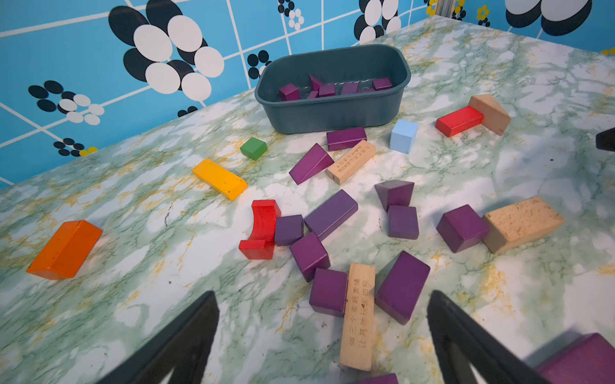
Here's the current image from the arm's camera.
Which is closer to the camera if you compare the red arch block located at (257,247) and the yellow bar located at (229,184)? The red arch block.
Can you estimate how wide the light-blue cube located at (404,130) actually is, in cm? 3.0cm.
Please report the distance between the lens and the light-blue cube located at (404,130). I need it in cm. 30.0cm.
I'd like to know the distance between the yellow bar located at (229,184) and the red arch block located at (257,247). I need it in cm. 11.5cm.
